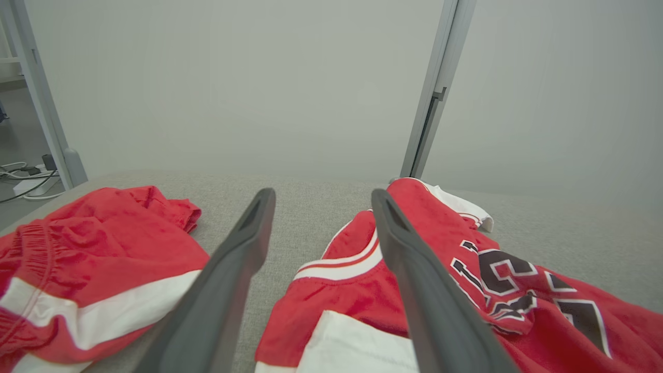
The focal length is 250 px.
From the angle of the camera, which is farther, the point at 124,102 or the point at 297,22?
the point at 124,102

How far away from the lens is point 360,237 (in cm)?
24.8

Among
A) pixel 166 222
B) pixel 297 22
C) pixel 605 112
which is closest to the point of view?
pixel 166 222

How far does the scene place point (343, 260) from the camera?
0.725 ft

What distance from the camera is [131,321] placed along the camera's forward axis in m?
0.156

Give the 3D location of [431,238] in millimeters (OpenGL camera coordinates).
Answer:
(99, -58, -246)

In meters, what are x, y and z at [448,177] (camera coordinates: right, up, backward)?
(0.346, 0.004, -0.740)

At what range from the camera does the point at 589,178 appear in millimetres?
732

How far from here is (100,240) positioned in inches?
8.43

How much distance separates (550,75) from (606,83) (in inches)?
6.28

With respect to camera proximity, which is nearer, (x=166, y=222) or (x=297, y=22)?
(x=166, y=222)

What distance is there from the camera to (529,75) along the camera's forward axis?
23.75 inches

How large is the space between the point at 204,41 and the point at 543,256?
73.9 centimetres

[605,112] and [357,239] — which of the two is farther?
[605,112]

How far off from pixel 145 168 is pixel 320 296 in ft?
2.475

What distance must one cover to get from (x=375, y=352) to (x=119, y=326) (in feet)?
0.544

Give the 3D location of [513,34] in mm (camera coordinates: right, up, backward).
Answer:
(420, 333, -563)

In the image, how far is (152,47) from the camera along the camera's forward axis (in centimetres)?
58.2

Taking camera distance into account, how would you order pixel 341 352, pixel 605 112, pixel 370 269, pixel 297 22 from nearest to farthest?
1. pixel 341 352
2. pixel 370 269
3. pixel 297 22
4. pixel 605 112

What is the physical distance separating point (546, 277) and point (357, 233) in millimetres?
159

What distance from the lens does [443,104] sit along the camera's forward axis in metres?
0.643

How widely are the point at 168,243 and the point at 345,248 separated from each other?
0.534 ft

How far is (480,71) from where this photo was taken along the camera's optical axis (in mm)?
602
